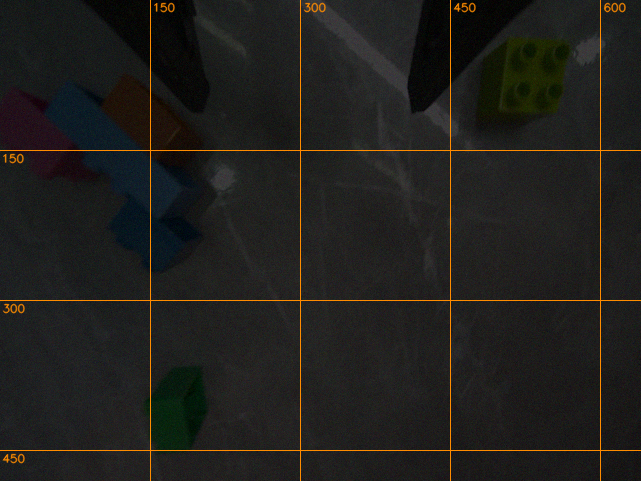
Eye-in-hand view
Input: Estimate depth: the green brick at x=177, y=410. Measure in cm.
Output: 15.4 cm
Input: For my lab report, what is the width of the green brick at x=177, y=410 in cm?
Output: 3.9 cm
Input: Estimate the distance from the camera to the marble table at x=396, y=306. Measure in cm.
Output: 18.0 cm
